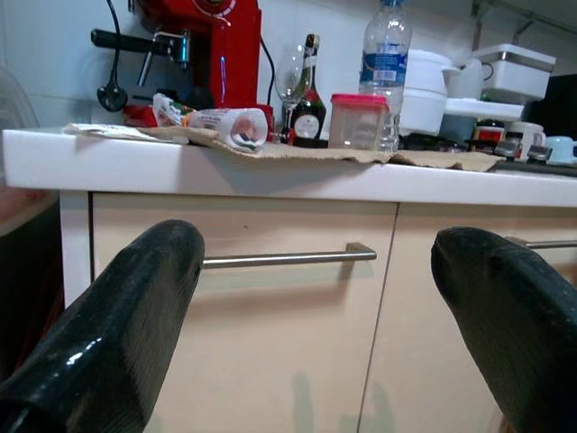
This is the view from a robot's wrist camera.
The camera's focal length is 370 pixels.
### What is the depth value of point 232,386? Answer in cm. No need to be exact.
36 centimetres

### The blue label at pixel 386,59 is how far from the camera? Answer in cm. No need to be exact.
49 centimetres

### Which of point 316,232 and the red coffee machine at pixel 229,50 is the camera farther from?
The red coffee machine at pixel 229,50

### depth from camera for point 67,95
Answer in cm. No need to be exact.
73 centimetres

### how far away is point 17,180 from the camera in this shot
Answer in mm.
244 millimetres

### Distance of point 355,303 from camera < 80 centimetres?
Yes

